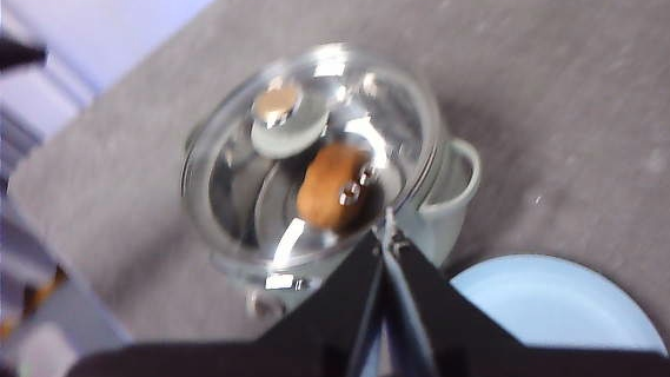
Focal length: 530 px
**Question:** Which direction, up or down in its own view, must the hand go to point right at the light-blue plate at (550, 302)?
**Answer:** Down.

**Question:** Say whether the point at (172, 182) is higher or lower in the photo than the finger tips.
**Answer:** Higher.

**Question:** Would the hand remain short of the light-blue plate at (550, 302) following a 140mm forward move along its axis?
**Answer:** Yes.

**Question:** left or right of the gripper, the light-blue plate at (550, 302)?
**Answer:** Right.

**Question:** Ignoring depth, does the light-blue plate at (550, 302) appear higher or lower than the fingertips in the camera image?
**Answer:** Lower.

